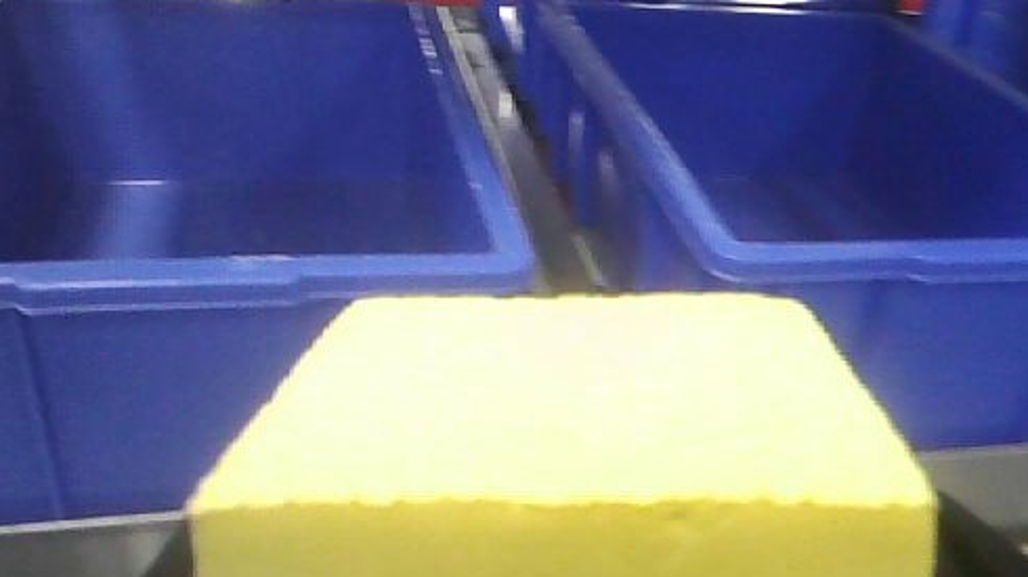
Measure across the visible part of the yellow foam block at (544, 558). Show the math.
Real size ≈ 5.5 cm
Opposite edges: (194, 558), (934, 558)
Apparent size = 934 − 194 = 740 px
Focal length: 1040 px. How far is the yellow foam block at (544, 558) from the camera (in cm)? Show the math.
Distance from the camera = focal length × real size ÷ apparent size = 1040 × 5.5 ÷ 740 = 7.7 cm
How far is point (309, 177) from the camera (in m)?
0.945
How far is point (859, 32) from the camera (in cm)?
99.2
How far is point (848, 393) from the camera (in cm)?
8.9
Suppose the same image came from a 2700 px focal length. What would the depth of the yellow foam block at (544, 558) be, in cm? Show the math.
Distance from the camera = focal length × real size ÷ apparent size = 2700 × 5.5 ÷ 740 = 20.1 cm
